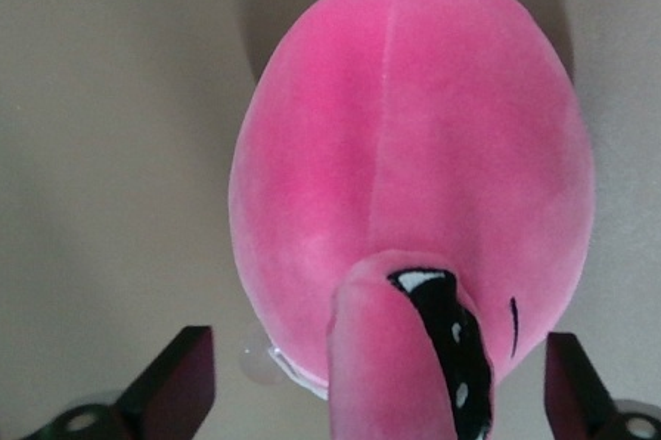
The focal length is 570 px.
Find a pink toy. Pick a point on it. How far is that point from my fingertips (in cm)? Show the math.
Where the fingertips would meet: pixel (380, 367), depth ≈ 16.4 cm
Pink toy: pixel (409, 192), depth ≈ 15.5 cm
Forward = object depth - fingertip depth = 15.5 - 16.4 = -0.9 cm
Right of the fingertips ≈ 0.9 cm
Down from the fingertips ≈ -5.1 cm
Straight-line distance = √(forward² + right² + down²) = √((-0.9)² + 0.9² + (-5.1)²) = 5.3 cm
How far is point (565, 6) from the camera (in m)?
0.240
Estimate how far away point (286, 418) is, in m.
0.449
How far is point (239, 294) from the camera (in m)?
0.382
